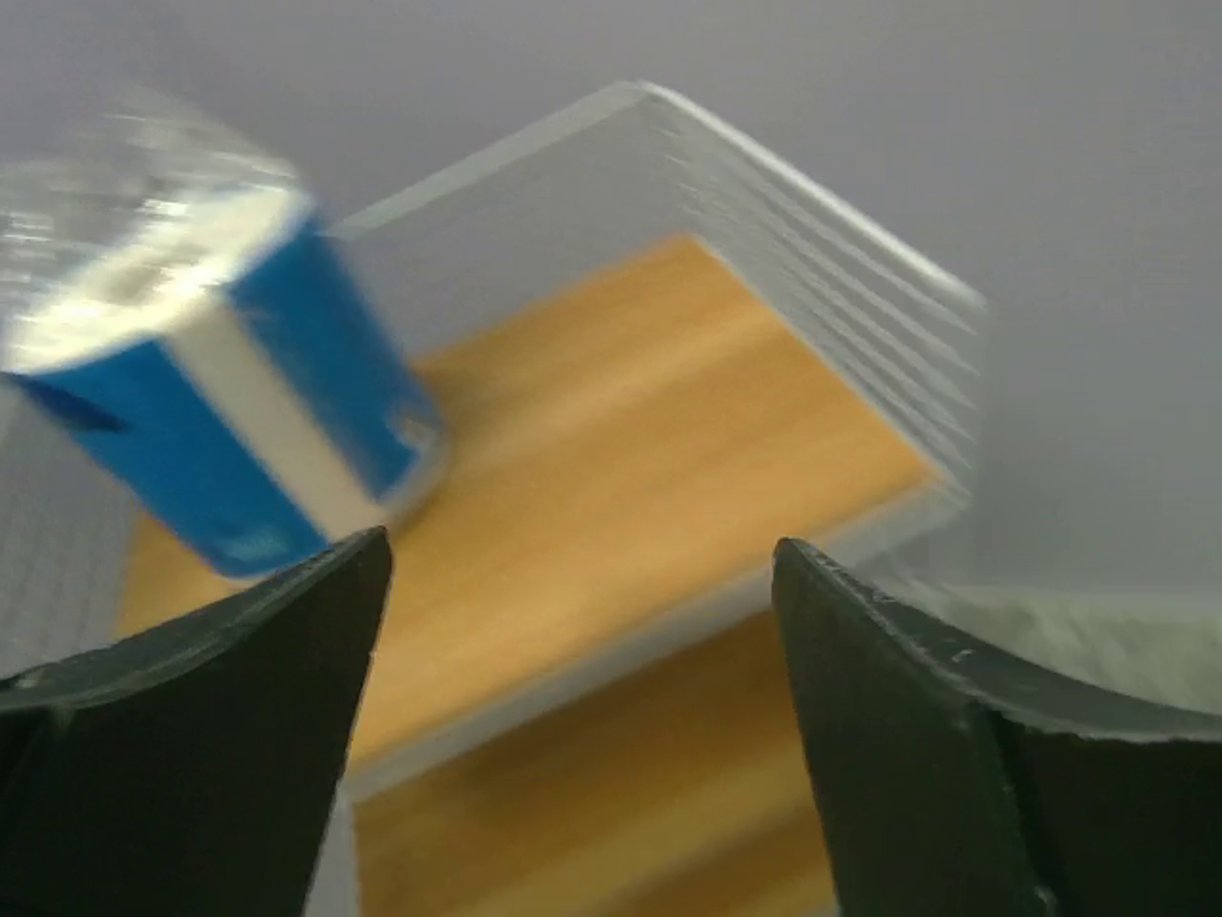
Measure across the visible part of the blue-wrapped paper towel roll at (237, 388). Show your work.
True span ≈ 8.9 cm
Edges: (108, 466), (367, 311)
Span in pixels = √((367 − 108)² + (466 − 311)²) = 302 px
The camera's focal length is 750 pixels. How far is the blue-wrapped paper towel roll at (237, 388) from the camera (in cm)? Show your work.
Distance from the camera = focal length × true span / span in pixels = 750 × 8.9 / 302 = 22.1 cm
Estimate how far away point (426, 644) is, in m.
0.246
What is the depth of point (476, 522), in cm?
27.8
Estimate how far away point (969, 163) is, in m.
0.364
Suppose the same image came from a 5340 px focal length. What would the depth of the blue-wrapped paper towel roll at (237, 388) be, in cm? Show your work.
Distance from the camera = focal length × true span / span in pixels = 5340 × 8.9 / 302 = 157.4 cm
